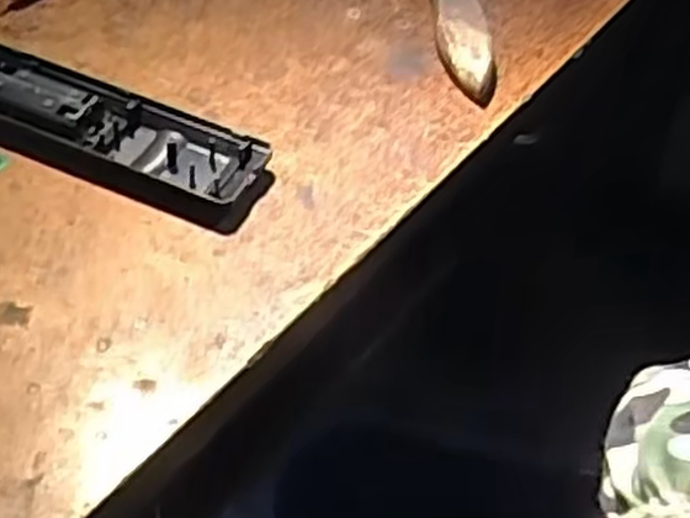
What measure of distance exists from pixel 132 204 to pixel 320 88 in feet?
0.363

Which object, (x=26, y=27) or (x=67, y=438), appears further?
(x=26, y=27)

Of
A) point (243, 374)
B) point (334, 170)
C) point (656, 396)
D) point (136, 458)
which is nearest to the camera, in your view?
point (136, 458)

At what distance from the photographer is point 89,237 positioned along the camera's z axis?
0.337 m

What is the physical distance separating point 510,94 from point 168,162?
0.162 meters

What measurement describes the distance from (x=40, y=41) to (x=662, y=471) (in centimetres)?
31.3

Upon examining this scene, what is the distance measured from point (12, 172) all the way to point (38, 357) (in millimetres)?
91

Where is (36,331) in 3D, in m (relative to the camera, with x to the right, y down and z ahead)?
(-0.102, 0.024, 0.305)

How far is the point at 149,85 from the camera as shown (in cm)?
40.3

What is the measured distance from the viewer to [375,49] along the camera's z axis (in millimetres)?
440

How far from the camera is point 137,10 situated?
44.0 centimetres

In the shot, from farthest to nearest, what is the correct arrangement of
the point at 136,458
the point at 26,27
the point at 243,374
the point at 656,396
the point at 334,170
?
the point at 26,27 > the point at 334,170 > the point at 656,396 > the point at 243,374 > the point at 136,458

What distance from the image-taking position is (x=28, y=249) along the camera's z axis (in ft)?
1.078

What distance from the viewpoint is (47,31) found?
420mm

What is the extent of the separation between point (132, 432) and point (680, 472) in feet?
0.585

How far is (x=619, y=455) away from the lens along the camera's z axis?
34.7 centimetres

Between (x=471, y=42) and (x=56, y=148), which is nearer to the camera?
(x=56, y=148)

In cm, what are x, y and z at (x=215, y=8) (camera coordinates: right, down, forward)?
(-6.4, -12.4, 45.1)

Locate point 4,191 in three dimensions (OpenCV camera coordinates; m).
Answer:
(-0.130, -0.026, 0.347)

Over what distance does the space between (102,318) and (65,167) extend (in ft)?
0.249

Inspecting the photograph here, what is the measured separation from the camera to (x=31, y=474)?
270 mm

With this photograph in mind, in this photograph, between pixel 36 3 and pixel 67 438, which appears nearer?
pixel 67 438

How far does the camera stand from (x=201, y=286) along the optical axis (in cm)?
32.7
